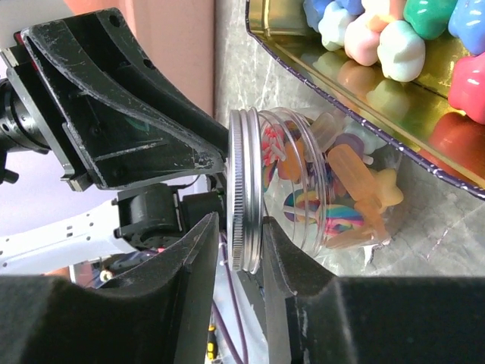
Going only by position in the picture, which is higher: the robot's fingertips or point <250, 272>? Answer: The robot's fingertips
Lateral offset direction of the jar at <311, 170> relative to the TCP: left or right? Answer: Right
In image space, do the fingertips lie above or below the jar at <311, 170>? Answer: Below
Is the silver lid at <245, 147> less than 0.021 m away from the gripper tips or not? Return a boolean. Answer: False
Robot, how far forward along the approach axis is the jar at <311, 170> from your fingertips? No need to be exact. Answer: 2 cm
